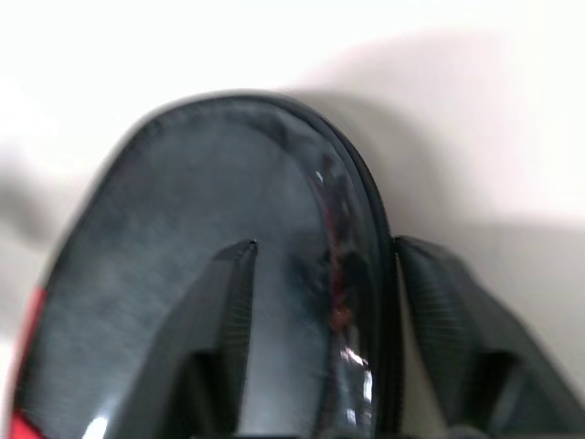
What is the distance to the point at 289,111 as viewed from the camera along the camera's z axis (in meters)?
0.118

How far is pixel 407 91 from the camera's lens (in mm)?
114

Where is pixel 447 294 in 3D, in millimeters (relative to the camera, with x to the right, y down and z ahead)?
(31, 15, 70)

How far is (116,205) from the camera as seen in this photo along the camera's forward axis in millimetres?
145

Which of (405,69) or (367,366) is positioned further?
(405,69)

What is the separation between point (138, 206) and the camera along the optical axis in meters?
0.139

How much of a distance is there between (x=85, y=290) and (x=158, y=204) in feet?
0.152

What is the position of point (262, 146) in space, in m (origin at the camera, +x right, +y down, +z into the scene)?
(-0.008, -0.023, 0.117)

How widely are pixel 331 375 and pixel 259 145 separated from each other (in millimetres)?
72

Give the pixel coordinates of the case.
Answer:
(210, 257)

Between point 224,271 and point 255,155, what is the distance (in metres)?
0.052

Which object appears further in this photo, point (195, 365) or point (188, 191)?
point (188, 191)

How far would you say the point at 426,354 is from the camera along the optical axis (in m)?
0.074

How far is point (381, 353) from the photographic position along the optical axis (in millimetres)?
80

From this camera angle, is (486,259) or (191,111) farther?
(191,111)

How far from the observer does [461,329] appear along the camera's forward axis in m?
0.065

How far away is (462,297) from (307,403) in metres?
0.049

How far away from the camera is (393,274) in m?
0.087
